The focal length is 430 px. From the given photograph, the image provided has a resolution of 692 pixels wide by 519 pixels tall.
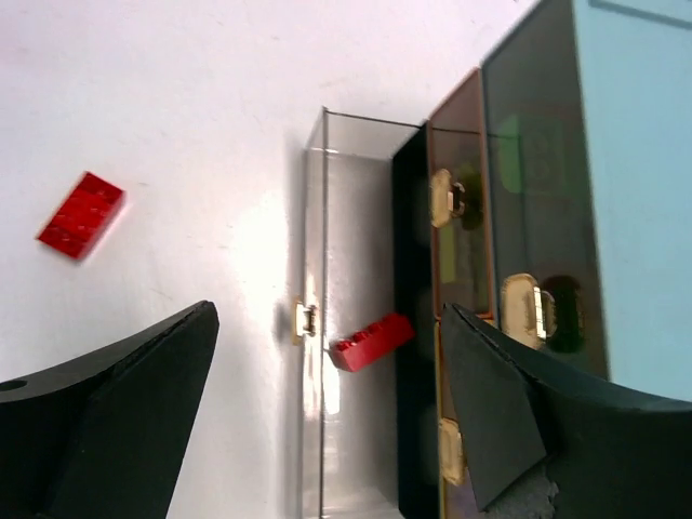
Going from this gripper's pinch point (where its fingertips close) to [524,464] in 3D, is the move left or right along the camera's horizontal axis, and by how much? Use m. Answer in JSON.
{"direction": "right", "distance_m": 0.041}

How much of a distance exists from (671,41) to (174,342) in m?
0.274

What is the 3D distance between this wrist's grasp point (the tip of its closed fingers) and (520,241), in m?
0.137

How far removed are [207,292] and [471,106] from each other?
0.249 m

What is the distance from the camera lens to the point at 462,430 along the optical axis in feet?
0.410

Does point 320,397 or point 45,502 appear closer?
point 45,502

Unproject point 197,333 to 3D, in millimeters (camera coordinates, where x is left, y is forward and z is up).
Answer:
(46, 130, -21)

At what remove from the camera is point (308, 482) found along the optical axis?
352 mm

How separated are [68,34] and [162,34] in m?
0.074

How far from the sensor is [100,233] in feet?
1.082

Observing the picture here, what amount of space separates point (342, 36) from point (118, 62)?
0.698 feet

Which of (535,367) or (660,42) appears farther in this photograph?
(660,42)

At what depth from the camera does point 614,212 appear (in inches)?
7.40

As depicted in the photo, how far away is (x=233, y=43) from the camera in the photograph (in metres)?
0.395

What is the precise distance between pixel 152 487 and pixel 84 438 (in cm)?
3.5

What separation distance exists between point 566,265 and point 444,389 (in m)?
0.137

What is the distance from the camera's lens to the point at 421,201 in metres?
0.363

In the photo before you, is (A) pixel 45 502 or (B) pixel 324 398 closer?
(A) pixel 45 502

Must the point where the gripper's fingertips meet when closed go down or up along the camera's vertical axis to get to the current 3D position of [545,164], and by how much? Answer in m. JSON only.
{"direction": "up", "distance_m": 0.069}

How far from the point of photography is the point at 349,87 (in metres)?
0.423

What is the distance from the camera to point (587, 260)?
189mm

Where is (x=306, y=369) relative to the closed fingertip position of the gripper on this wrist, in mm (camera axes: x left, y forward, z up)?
(28, 217, -73)

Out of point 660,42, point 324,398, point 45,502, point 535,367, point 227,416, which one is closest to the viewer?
point 45,502

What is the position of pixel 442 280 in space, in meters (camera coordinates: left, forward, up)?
(-0.071, 0.314, -0.011)

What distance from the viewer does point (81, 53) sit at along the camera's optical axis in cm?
35.5

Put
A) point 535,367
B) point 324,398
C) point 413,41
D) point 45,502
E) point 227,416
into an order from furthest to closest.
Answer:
point 413,41, point 324,398, point 227,416, point 535,367, point 45,502

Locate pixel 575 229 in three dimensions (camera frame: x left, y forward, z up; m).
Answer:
(-0.108, 0.197, 0.017)
